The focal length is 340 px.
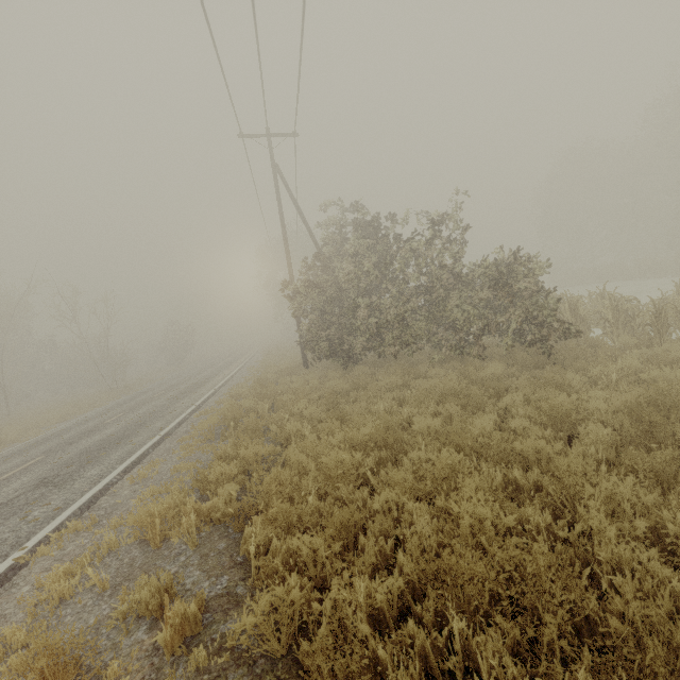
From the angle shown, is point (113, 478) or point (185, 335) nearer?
point (113, 478)

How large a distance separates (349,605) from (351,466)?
7.14ft

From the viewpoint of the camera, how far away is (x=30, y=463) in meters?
9.85

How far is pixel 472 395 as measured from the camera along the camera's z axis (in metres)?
7.36

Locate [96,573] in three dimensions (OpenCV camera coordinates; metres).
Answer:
(-3.07, 2.94, 4.29)

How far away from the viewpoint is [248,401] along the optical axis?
1124 cm

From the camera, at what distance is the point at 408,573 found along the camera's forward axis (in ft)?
10.7

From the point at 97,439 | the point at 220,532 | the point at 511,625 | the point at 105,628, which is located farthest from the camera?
the point at 97,439

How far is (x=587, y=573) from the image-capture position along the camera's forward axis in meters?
2.84

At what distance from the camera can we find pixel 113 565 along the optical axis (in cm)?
456

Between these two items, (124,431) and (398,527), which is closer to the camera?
(398,527)

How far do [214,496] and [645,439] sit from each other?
6.40 metres

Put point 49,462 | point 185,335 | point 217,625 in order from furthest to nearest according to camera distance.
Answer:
1. point 185,335
2. point 49,462
3. point 217,625

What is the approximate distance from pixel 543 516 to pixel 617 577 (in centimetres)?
85

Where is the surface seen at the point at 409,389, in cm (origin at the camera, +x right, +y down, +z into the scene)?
(206, 146, 1006)

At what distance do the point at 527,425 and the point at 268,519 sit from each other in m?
4.34

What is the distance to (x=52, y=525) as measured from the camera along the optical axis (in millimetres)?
5816

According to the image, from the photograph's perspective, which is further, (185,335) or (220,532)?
(185,335)

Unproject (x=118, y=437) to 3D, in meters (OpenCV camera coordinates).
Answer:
(-7.16, 3.14, 10.98)

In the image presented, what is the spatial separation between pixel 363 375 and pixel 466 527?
7591 mm

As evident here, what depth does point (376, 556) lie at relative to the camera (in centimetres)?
367

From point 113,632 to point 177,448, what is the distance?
19.9 feet

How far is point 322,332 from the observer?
14.1 metres
